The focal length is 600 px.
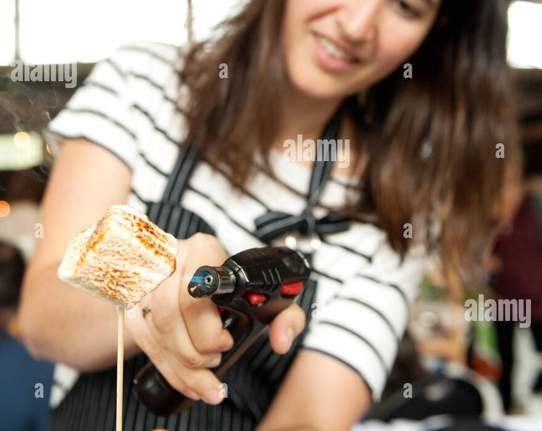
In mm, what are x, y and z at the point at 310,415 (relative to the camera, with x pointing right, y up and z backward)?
(44, -215, -654)

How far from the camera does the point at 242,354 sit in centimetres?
50

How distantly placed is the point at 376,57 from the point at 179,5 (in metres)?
0.21

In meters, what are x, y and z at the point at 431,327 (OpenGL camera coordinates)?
(0.93, -0.65, -3.45)

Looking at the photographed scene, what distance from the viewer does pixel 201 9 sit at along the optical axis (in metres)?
0.60

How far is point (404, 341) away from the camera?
188cm

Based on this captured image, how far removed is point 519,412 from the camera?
2.94 metres

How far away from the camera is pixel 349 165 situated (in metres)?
0.68

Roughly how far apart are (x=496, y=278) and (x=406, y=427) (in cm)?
197

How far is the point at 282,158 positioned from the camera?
658mm

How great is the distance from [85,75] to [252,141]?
0.18 m

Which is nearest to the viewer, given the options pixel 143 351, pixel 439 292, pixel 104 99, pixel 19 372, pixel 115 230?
pixel 115 230

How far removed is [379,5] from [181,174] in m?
0.27

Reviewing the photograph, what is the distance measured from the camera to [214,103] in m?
0.61

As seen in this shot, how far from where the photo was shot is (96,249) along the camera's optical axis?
0.38 m

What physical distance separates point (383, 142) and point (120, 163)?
0.31 m

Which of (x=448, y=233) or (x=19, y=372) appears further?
(x=19, y=372)

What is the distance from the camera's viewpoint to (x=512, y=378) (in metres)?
3.18

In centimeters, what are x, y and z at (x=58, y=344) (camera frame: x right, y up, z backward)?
(-19, -11, -55)

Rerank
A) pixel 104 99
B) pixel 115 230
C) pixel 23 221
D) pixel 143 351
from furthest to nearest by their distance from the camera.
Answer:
pixel 23 221, pixel 104 99, pixel 143 351, pixel 115 230

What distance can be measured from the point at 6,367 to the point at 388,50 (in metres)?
1.07

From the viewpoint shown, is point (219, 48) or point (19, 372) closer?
point (219, 48)
